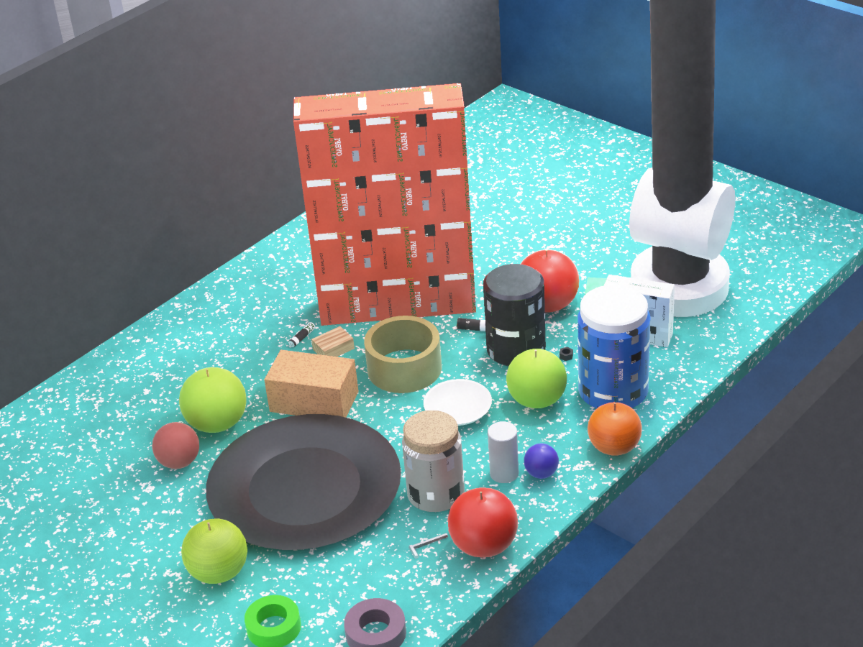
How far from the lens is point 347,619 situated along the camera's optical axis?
1614 mm

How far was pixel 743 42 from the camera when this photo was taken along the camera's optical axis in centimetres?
214.4

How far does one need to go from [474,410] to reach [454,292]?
0.198m

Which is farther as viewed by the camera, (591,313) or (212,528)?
(591,313)

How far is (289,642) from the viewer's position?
1.618 m

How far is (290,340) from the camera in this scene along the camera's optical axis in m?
2.001

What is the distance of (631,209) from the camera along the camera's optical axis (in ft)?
6.418

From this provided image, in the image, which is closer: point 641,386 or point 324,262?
point 641,386

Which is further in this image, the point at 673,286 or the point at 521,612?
the point at 521,612

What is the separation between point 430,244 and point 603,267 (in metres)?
0.266

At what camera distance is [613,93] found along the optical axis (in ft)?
7.726

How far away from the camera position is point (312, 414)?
1.878 meters

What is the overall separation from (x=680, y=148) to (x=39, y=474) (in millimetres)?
848

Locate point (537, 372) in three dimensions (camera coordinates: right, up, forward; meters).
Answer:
(0.124, -0.058, 1.840)

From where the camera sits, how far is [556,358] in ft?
6.116

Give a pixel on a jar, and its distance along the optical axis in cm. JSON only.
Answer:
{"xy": [613, 346], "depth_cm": 180.1}

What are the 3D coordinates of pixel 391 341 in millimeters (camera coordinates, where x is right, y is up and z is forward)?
(-50, -23, 1975)

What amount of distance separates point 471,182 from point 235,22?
1.481 ft
